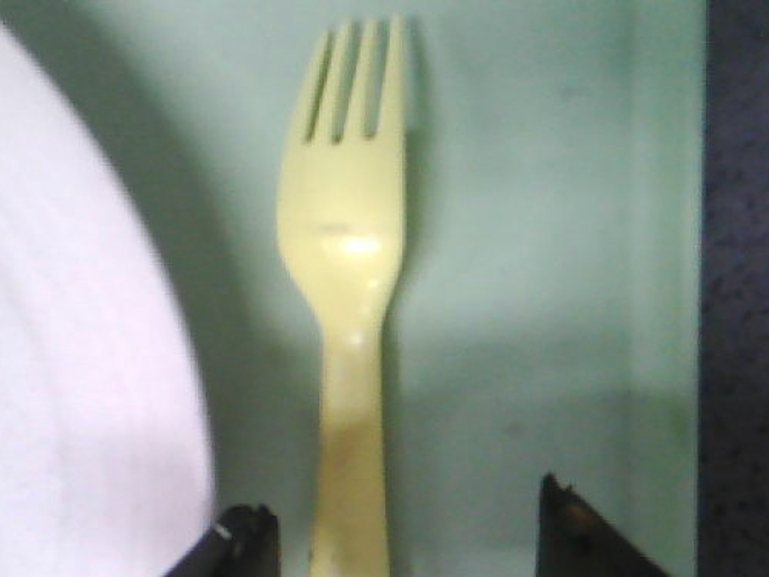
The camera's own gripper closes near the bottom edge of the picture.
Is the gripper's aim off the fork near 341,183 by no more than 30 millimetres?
no

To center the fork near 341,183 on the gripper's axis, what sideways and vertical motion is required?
left: 13 millimetres and up: 50 millimetres

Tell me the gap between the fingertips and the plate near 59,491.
about 84 millimetres

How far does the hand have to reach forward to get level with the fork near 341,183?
about 48 millimetres

